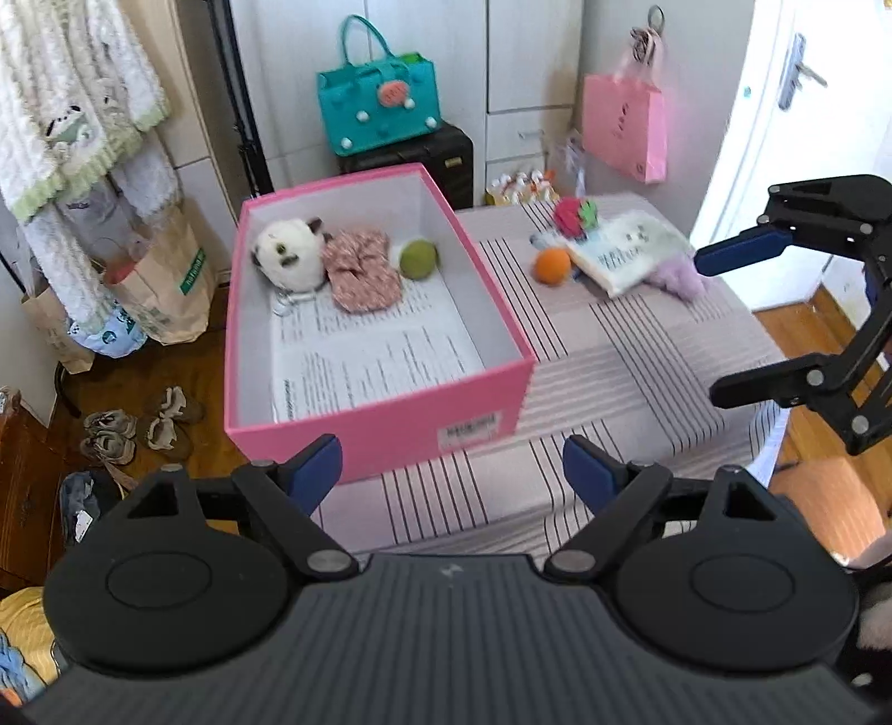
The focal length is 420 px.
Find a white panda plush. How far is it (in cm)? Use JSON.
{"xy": [286, 252], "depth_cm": 38.2}
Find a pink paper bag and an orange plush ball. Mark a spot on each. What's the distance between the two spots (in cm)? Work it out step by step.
Pink paper bag: pixel (624, 109), depth ~ 93.8 cm
Orange plush ball: pixel (552, 265), depth ~ 44.1 cm
Difference across the image ~ 66.7 cm
Depth difference = 93.8 - 44.1 = 49.7 cm
Straight-line distance = sqrt(difference across the image**2 + depth difference**2) = sqrt(66.7**2 + 49.7**2) = 83.2 cm
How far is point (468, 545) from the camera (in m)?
0.292
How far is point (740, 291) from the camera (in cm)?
117.9
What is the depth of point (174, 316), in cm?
97.7
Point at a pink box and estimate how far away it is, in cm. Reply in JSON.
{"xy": [407, 429], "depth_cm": 27.2}
